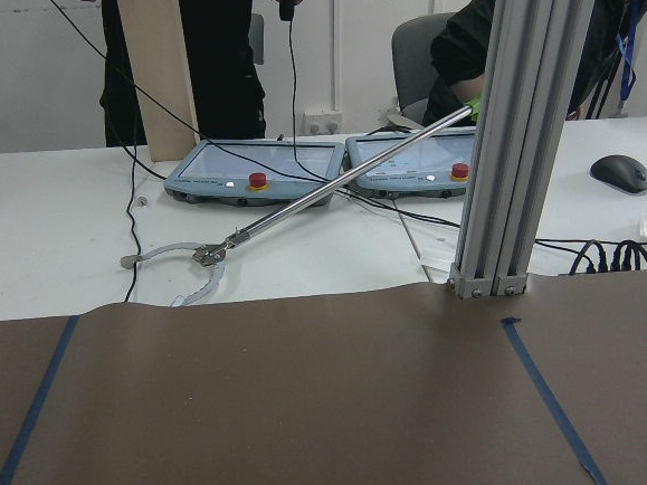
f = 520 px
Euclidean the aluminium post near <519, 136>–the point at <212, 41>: 1.011 meters
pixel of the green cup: Can't see any green cup
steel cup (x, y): Not in the image
